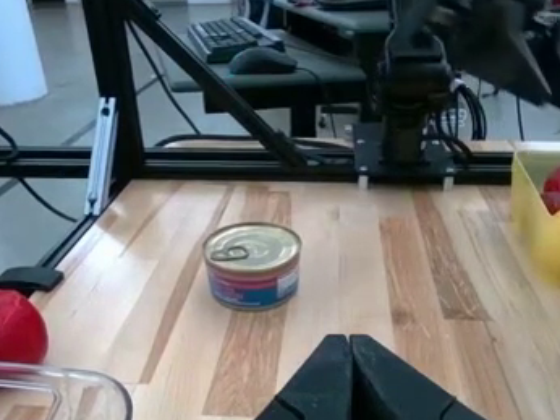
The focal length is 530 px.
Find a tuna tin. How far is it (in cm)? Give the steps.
Pixel: (253, 248)
Endpoints: (207, 265), (296, 265)
Size in pixels = 296 - 207 = 89 px
Actual size ≈ 7.5 cm
Depth = focal length × actual size / size in pixels = 530 × 7.5 / 89 = 44.7 cm
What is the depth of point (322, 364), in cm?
8.8
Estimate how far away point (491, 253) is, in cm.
52.7
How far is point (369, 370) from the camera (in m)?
0.085
